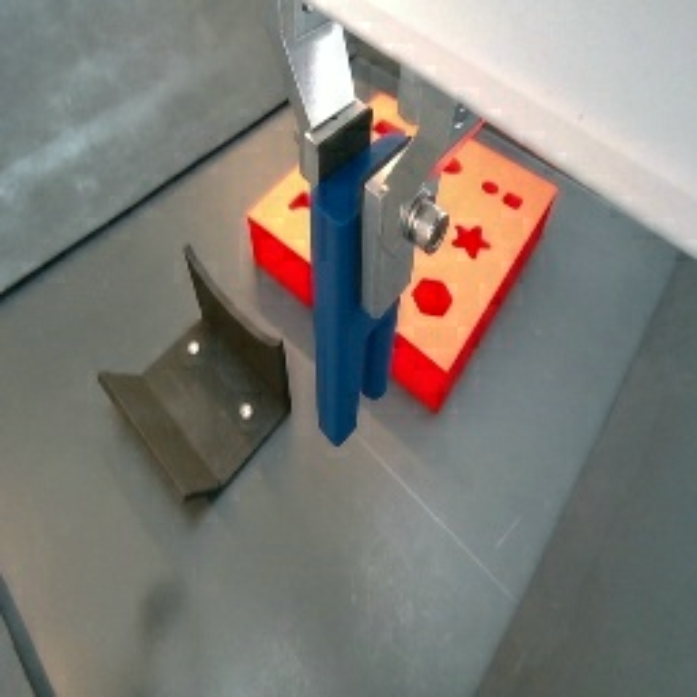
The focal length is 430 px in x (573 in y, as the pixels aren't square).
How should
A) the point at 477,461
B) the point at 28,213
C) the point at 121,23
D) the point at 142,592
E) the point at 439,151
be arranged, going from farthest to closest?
the point at 121,23 > the point at 28,213 > the point at 477,461 > the point at 142,592 > the point at 439,151

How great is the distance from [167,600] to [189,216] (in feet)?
1.053

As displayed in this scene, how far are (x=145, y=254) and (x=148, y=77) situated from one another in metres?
0.173

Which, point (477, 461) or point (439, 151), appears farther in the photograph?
point (477, 461)

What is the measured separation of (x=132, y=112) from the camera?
0.497m

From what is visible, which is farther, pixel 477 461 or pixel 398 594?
pixel 477 461

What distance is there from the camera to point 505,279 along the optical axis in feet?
1.276

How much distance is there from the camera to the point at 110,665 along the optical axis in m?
0.284

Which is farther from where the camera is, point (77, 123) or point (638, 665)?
point (77, 123)

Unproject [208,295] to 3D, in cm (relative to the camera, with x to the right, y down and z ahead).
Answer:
(-11.6, -3.5, 37.1)

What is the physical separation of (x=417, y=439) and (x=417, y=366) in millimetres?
48

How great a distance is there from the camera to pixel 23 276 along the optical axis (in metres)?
0.441

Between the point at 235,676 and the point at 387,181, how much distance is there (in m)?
0.274

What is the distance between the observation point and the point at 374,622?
29.8 cm

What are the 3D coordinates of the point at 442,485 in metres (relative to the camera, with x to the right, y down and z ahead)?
(0.083, 0.084, 0.345)

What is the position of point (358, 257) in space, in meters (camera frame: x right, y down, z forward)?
(0.006, -0.022, 0.135)

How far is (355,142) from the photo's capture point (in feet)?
0.438

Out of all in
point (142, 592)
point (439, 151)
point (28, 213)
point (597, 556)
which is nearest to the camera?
point (439, 151)

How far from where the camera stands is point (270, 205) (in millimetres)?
427

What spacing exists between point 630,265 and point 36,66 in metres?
0.659

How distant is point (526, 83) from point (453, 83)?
0.043ft

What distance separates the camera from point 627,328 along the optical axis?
0.421 m

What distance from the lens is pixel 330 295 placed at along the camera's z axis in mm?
142
